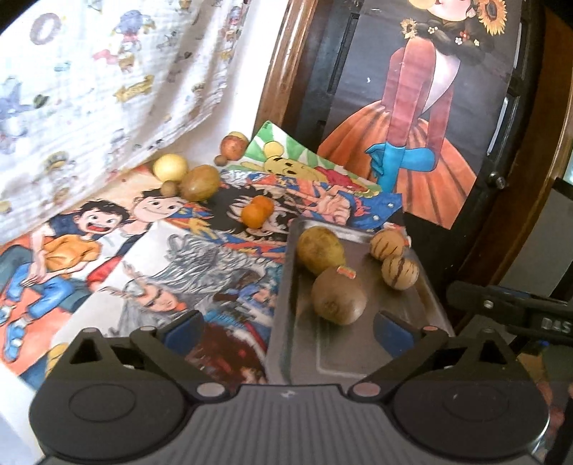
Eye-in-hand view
Input: How far into the scene is the point at (326, 327), counting from the camera? (Unit: m)
Output: 0.248
Input: How far into the scene is the point at (386, 181), counting from the camera? (Unit: m)
Output: 0.887
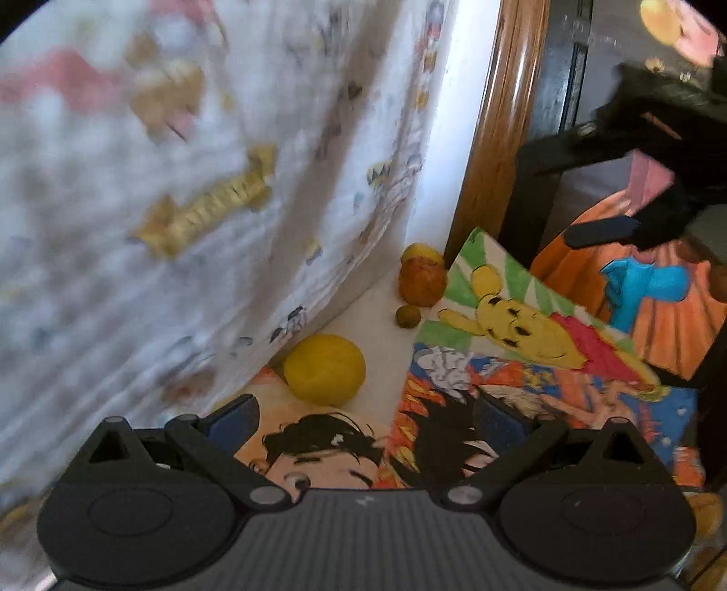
Input: How far into the scene is the point at (103, 369), counting from the camera? (Unit: m)
Output: 0.088
Input: How far into the scene is the point at (325, 314), counting from the camera? (Unit: m)
Output: 0.336
